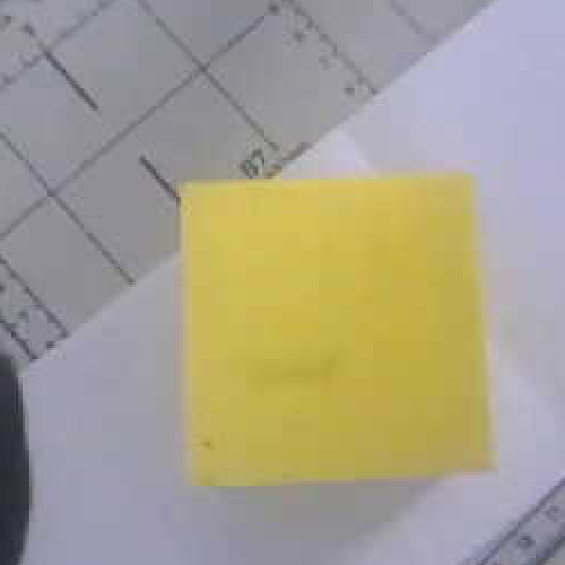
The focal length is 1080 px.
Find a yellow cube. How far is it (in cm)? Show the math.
Position in the image: (333, 290)
Opposite edges: (325, 179), (341, 479)
Size in pixels = √((341 − 325)² + (479 − 179)²) = 300 px
Physical size ≈ 6.1 cm
Distance from the camera = focal length × physical size ÷ size in pixels = 1080 × 6.1 ÷ 300 = 22.0 cm
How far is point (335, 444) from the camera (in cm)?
21.4
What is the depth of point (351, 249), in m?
0.222
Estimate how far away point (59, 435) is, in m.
0.270
